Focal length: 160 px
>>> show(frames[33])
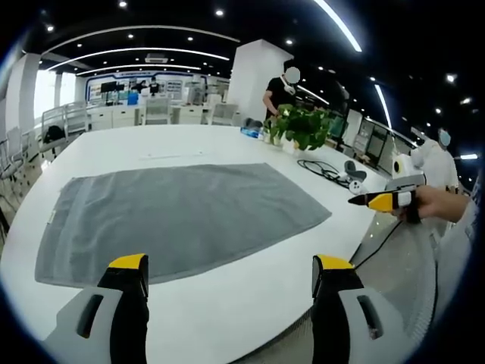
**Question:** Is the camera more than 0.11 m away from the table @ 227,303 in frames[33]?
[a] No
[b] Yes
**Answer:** b

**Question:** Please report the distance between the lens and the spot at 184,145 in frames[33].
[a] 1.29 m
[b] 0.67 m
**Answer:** b

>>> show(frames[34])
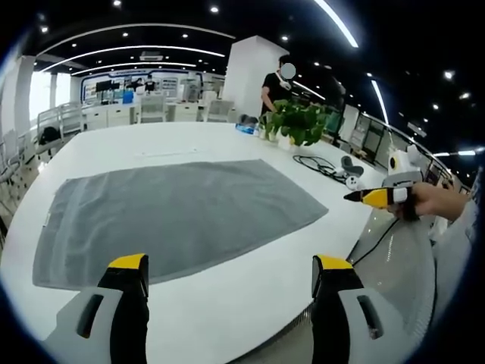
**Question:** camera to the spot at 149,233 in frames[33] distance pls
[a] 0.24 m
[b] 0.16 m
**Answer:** a

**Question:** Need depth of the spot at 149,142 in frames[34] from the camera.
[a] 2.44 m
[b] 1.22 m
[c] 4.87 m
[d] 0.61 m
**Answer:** d

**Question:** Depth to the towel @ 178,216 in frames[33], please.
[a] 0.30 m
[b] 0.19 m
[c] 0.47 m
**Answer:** a

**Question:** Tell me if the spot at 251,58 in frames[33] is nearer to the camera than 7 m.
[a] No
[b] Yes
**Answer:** b

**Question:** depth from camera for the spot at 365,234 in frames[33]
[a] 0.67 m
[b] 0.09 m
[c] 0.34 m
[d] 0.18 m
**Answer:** c

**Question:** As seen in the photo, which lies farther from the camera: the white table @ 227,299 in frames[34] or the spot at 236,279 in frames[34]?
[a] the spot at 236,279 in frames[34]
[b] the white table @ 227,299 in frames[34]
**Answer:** a

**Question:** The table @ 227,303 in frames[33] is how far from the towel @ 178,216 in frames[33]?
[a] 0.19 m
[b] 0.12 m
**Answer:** a

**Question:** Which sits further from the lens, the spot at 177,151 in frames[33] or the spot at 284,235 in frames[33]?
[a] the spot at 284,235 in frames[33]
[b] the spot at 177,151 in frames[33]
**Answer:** b

